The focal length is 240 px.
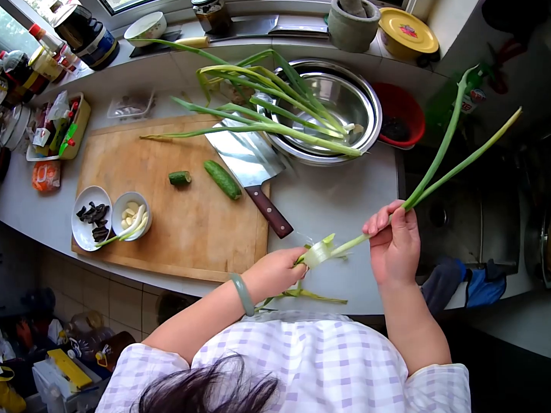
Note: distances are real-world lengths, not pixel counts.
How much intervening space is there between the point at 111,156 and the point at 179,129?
23.0 centimetres

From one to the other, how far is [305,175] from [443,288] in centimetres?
45.1

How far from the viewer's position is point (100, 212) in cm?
49.2

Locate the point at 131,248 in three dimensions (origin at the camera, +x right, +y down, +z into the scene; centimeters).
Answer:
(-34.8, 10.4, 49.2)

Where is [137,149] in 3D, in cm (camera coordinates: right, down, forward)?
(-36.2, -15.1, 53.3)

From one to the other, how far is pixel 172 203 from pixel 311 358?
43.7 cm

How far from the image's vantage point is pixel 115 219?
1.518ft

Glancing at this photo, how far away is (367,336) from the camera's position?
260 millimetres

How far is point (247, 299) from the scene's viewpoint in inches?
12.80

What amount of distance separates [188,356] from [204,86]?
0.540 metres

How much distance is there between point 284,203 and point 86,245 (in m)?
0.533

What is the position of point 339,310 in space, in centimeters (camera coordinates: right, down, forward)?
(14.7, 23.0, 47.7)

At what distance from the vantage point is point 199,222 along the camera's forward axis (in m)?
0.496

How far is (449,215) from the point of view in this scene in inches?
27.66

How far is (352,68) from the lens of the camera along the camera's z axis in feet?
1.551

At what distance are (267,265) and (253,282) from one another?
0.034 meters

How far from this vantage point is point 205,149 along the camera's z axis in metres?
0.517

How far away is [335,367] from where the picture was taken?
219 mm
